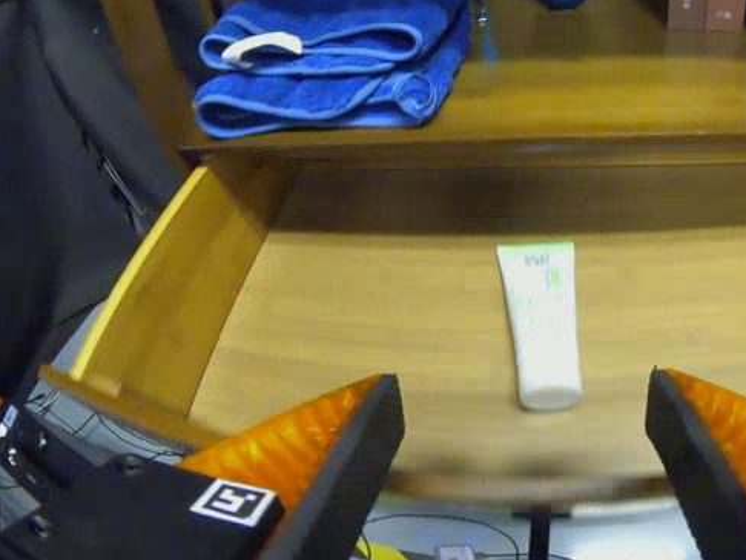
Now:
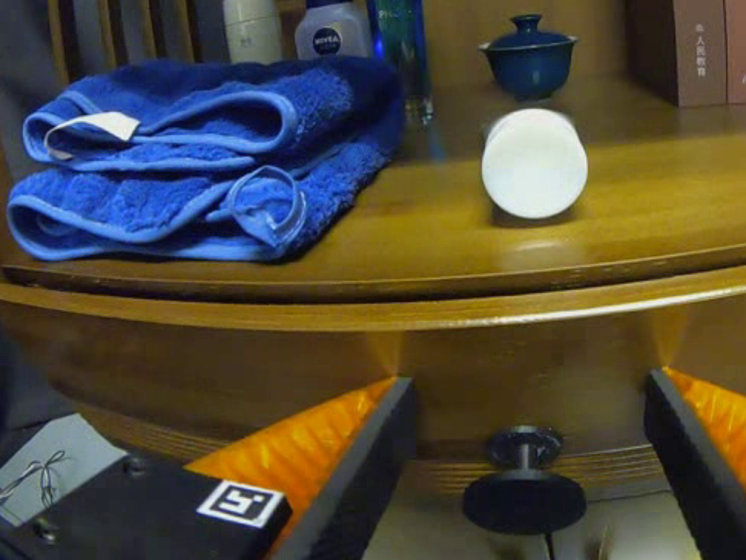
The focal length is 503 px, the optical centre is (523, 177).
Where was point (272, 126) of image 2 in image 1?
[406, 44]
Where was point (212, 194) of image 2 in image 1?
[370, 87]
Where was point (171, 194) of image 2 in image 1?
[343, 88]
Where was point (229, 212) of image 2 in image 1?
[387, 98]
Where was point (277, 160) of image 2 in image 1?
[409, 64]
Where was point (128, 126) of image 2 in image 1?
[295, 42]
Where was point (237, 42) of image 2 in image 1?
out of view
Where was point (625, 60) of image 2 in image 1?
out of view
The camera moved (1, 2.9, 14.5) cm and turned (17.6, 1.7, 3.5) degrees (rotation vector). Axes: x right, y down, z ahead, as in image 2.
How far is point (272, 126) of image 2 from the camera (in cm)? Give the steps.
Same point in image 1: (406, 44)
Lens distortion: too large to triangulate
Estimated depth ≈ 18.4 cm
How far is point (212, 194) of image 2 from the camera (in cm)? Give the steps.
Same point in image 1: (370, 87)
Lens distortion: too large to triangulate
Estimated depth ≈ 15.9 cm
